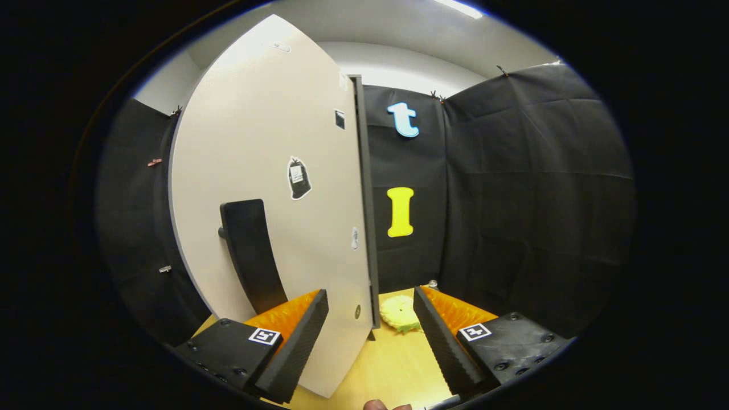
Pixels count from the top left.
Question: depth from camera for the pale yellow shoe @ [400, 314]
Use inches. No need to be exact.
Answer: Roughly 22 inches.

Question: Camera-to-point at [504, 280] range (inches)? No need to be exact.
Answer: Roughly 26 inches.

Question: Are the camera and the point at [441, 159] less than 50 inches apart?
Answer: Yes.

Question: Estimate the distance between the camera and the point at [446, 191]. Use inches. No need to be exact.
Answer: Roughly 41 inches.

